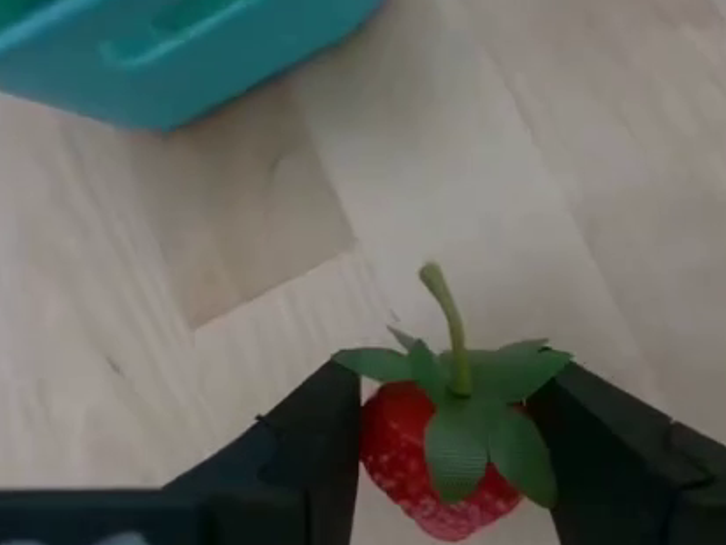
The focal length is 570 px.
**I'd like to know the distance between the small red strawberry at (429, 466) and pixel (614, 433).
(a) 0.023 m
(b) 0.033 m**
(b) 0.033 m

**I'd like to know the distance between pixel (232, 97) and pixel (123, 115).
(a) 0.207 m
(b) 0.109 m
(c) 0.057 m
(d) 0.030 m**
(d) 0.030 m

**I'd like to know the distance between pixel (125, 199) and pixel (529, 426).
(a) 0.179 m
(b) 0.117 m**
(b) 0.117 m

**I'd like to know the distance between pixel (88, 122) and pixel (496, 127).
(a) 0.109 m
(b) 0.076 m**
(a) 0.109 m

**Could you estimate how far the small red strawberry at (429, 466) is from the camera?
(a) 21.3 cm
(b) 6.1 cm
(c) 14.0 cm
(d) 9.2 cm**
(d) 9.2 cm

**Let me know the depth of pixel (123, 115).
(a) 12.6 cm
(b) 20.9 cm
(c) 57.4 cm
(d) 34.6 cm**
(a) 12.6 cm

